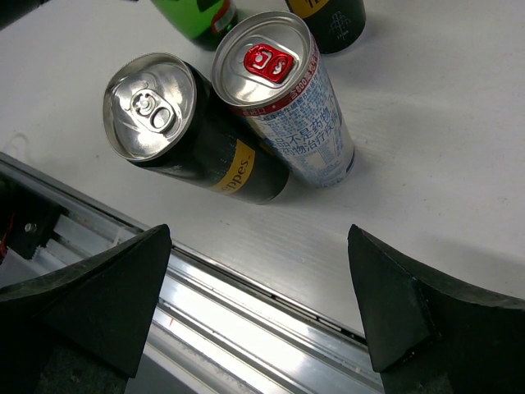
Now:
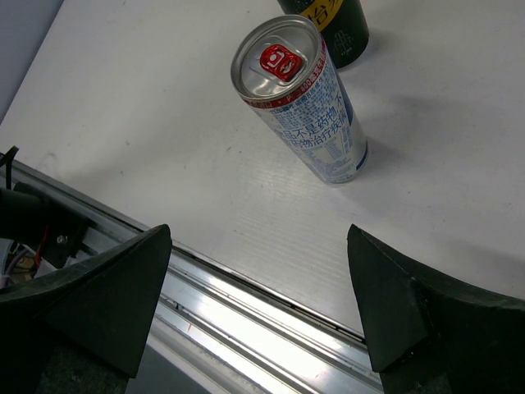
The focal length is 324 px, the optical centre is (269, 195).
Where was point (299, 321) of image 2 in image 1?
[288, 316]
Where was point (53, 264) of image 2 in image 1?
[21, 254]
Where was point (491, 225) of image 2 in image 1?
[487, 220]
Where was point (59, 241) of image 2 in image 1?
[27, 229]
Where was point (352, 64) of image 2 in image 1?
[347, 48]
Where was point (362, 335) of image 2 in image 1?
[353, 331]
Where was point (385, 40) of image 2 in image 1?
[382, 25]
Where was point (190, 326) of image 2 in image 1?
[172, 320]
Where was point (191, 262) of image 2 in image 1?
[173, 253]
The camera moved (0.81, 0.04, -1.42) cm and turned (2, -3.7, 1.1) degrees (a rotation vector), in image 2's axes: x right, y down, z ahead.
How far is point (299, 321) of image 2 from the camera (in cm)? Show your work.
In image 1: (288, 316)
Lens distortion: small
With the camera's turn undone = (288, 316) rotated by (-2, 3.7, -1.1) degrees = (312, 329)
Parallax in x = 312 - 299 = 13 px
Pixels from centre = 312 - 269 = 43 px
Depth = (focal length * move right - pixels from centre * move ahead) / parallax = (324 * 0.81 - 43 * (-1.42)) / 13 = (262.44 - (-61.06)) / 13 = 323.5 / 13 = 24.9 cm
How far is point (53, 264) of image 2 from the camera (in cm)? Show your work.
In image 1: (21, 254)
Lens distortion: small
With the camera's turn undone = (21, 254) rotated by (-2, 3.7, -1.1) degrees = (52, 267)
Parallax in y = 267 - 264 = 3 px, too small to triangulate
Depth by eye ~ 39.6 cm
